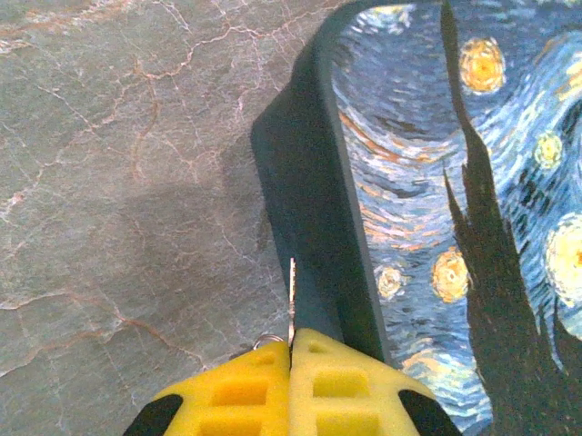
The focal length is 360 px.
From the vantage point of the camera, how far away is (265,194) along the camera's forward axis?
0.466ft

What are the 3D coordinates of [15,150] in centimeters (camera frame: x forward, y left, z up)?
(11.7, 8.9, 2.3)

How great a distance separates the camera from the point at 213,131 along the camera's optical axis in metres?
0.14

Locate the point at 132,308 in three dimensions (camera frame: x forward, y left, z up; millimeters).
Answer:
(128, 56, -32)

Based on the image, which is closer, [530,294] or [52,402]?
[530,294]

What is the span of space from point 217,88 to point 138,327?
0.09 metres

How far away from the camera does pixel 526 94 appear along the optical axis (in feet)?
0.27

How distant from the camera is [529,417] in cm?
8.6

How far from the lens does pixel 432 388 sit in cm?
7.7

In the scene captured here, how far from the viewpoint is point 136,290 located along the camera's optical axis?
0.421ft

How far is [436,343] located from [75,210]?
0.389 feet

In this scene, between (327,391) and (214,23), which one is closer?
(327,391)

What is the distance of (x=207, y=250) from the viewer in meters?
0.14

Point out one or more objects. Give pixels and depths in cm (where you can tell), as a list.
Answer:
- box [427, 182]: 7.6 cm
- key [292, 291]

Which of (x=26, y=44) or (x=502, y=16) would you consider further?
(x=26, y=44)

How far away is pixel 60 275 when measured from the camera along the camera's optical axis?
121mm

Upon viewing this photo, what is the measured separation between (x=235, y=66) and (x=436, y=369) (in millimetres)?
122

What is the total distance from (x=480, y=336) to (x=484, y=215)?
2.8 centimetres
